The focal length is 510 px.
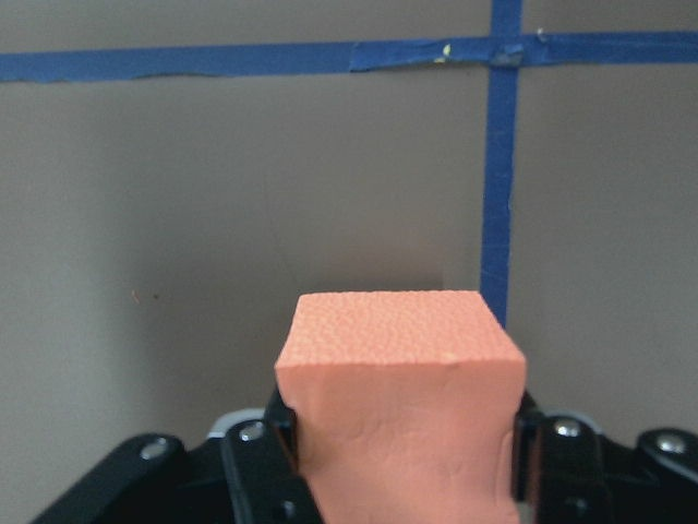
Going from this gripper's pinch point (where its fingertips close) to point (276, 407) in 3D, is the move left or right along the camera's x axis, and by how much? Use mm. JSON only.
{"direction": "left", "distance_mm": 31}

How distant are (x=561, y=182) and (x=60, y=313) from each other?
185mm

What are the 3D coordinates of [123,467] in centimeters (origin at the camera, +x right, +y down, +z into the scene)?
(-4.5, 4.0, 9.8)

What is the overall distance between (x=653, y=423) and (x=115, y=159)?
21.7 cm

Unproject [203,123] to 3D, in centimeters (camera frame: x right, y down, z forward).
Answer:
(-5.2, -4.6, 17.2)

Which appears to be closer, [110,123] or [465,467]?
[465,467]

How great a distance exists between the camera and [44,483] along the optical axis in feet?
0.658

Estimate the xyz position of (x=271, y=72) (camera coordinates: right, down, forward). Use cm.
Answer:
(-2.9, -6.2, 16.9)

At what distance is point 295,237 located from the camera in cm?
17.9

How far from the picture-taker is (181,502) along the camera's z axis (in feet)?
0.325

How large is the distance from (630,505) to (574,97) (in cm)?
12.5

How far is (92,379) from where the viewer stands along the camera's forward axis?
0.629 feet

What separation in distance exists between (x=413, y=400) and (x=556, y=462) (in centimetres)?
3.7

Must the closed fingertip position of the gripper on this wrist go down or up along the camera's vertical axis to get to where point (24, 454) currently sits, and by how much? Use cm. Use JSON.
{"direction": "down", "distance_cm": 3.7}

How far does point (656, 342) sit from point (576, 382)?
0.032 m

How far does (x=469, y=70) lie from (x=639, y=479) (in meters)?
0.127

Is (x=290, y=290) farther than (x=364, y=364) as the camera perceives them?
Yes

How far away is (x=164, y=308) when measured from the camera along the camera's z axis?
18.6 cm

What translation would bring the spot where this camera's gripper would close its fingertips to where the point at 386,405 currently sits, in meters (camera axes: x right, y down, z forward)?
(-0.004, -0.003, -0.035)

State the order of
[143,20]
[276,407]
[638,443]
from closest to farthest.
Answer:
[638,443] < [276,407] < [143,20]

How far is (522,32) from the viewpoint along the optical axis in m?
0.165

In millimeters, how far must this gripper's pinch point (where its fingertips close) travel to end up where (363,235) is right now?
52

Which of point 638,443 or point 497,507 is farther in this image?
point 497,507

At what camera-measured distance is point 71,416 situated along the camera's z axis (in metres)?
0.195

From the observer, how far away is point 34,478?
200mm

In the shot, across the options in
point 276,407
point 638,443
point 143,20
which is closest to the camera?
point 638,443

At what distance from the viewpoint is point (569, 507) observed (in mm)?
78
